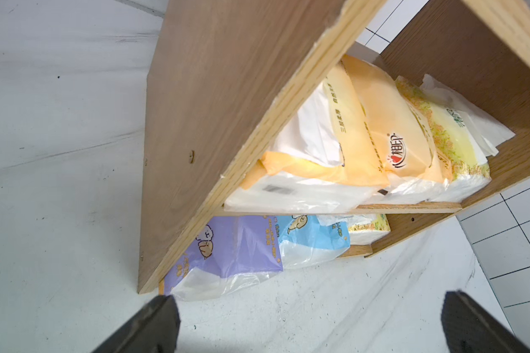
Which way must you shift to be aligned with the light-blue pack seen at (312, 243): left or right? To bring the tool in line with the light-blue pack seen at (312, 243), nudge it right.
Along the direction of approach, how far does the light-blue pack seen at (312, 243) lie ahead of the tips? Measured along the approach axis, the fingertips are short of the light-blue pack seen at (312, 243) by 0.169 m.
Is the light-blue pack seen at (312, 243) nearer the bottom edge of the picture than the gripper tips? No.
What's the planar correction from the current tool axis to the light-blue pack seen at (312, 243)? The sideways and vertical offset from the gripper's axis to the light-blue pack seen at (312, 243) is 0.018 m right and 0.145 m down.
